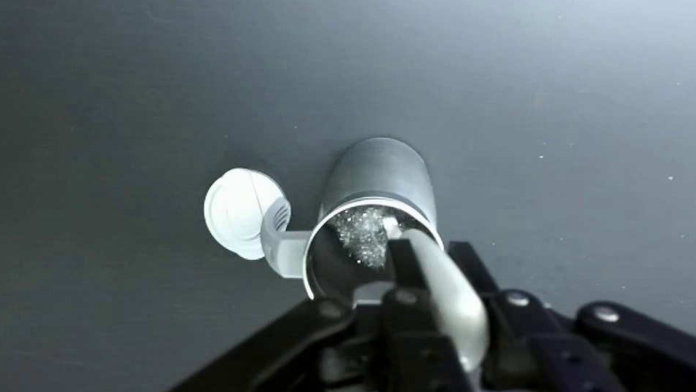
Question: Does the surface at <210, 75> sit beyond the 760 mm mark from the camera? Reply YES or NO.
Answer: NO

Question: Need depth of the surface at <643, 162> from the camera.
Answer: Roughly 515 mm

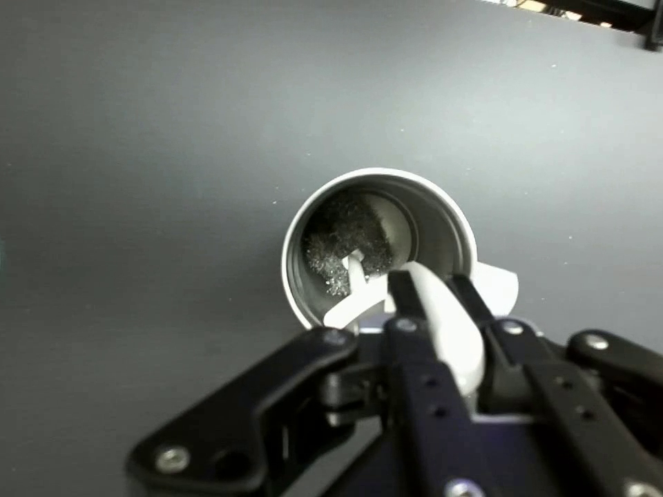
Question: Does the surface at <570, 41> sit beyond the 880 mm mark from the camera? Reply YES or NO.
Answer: NO

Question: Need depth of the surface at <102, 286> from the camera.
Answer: Roughly 465 mm

